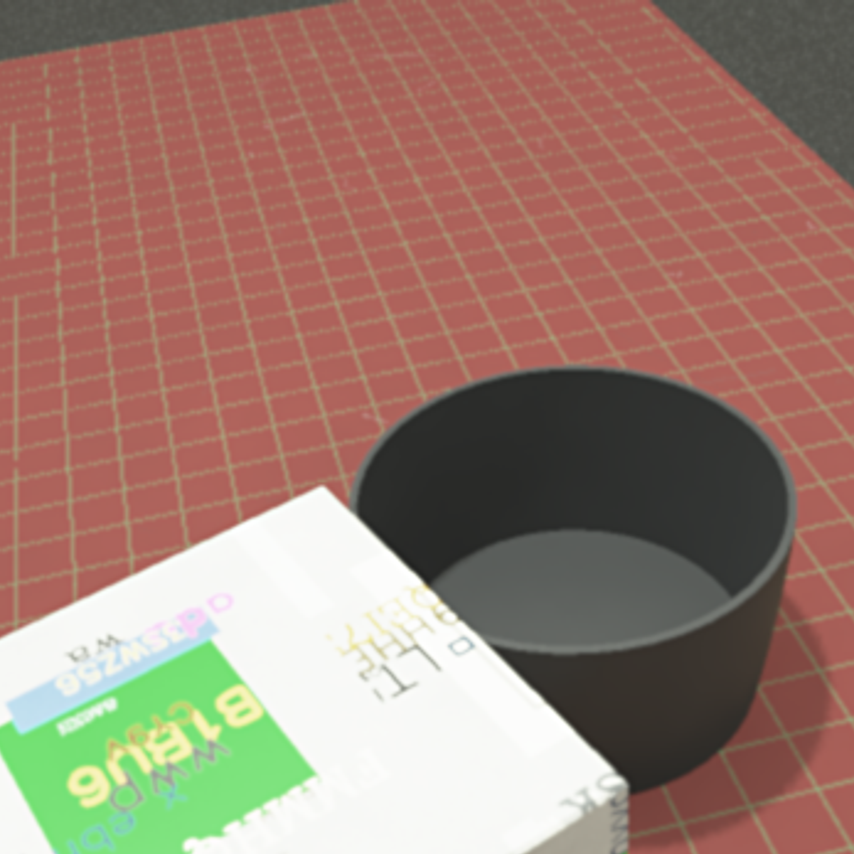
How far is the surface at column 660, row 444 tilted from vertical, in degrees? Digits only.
5
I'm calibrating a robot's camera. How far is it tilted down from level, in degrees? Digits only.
37
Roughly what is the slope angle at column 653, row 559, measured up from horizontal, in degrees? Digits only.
1
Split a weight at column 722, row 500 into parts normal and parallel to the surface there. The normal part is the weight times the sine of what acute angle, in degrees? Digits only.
6
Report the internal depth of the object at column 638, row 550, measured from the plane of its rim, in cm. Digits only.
5.7
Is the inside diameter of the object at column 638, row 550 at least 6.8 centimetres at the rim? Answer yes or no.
Yes.
